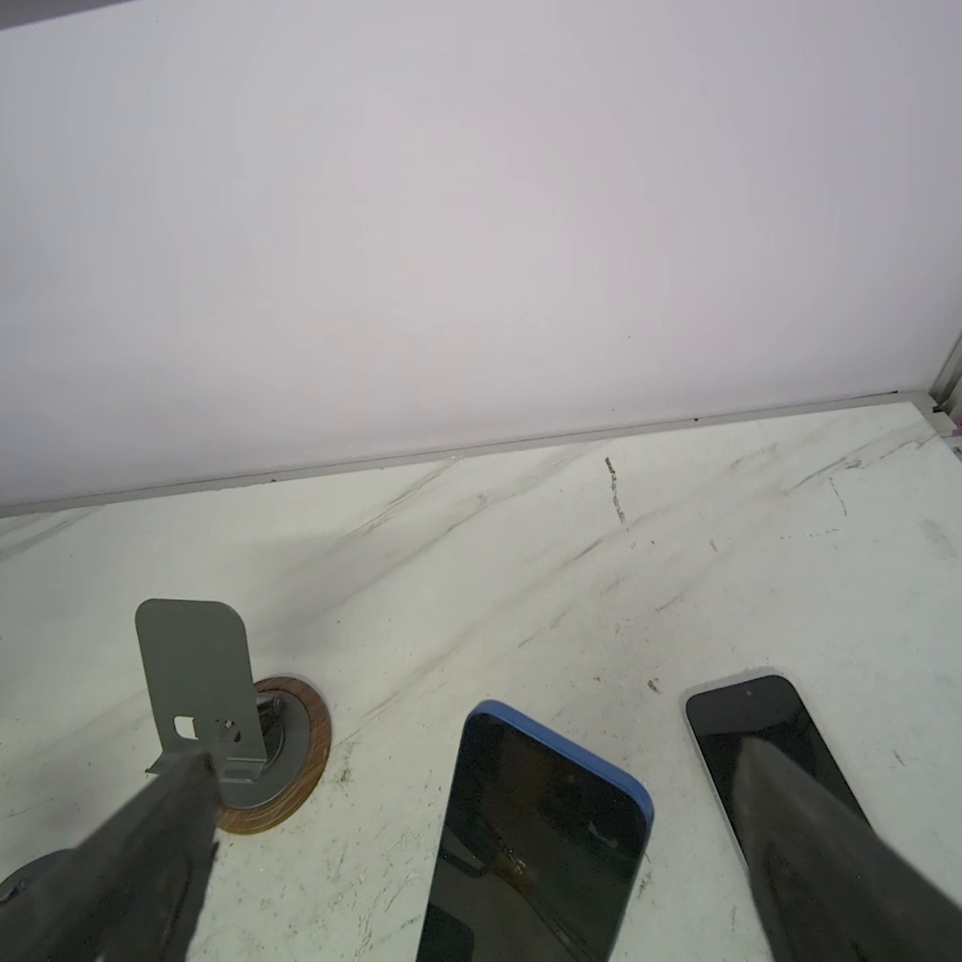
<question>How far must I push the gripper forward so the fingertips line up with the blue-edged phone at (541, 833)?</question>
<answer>about 5.7 centimetres</answer>
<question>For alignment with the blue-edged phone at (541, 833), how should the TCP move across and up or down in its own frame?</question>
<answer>right by 2.5 centimetres and down by 10.8 centimetres</answer>
